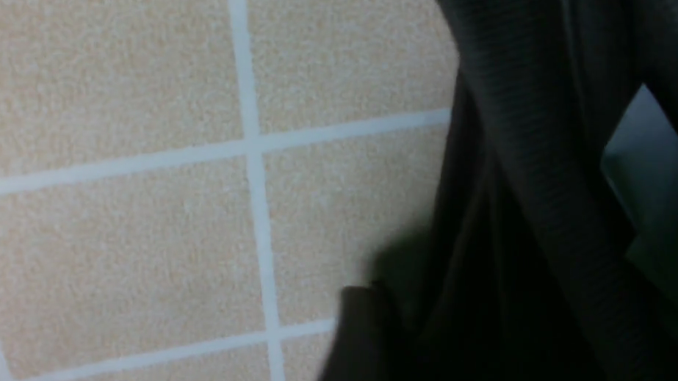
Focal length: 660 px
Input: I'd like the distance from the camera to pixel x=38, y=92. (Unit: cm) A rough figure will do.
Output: Approximately 10 centimetres.
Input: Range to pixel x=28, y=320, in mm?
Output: Depth: 112 millimetres.
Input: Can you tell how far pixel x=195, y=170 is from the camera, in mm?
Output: The camera is 109 millimetres from pixel x=195, y=170.
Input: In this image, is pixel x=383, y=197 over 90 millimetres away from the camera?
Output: Yes.
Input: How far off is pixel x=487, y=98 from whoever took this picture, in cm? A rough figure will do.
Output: Maybe 10 centimetres.
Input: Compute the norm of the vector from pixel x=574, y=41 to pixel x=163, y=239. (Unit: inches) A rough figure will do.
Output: Around 3 inches.
